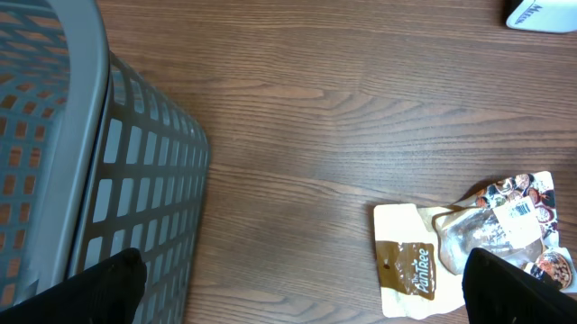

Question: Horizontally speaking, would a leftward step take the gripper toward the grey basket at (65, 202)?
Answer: yes

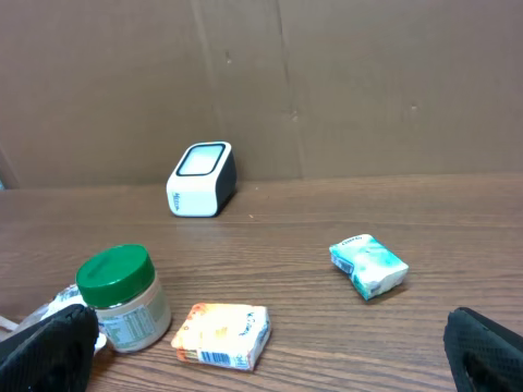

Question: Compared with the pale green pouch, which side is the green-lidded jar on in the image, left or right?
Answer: left

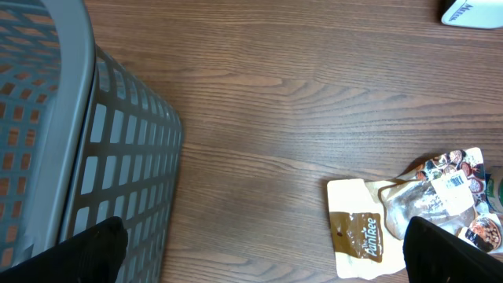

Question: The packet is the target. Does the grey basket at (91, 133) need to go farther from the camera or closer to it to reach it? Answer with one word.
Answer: farther

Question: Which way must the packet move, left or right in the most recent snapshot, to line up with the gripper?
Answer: left

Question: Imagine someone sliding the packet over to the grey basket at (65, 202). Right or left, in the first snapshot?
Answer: left

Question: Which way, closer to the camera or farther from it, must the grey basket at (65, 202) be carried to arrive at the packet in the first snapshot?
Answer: farther

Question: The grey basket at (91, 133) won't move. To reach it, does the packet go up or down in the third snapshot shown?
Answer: up

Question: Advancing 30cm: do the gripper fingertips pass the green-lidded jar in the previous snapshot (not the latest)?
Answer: yes

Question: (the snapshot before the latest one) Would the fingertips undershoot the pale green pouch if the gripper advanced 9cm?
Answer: yes

